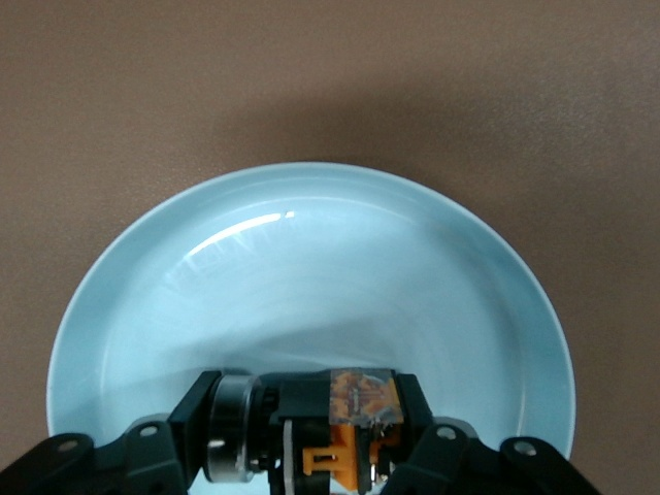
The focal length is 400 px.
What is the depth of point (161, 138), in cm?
14.1
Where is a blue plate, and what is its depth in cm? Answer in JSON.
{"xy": [294, 267], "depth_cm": 14.3}
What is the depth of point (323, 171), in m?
0.127
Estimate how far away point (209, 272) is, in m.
0.143
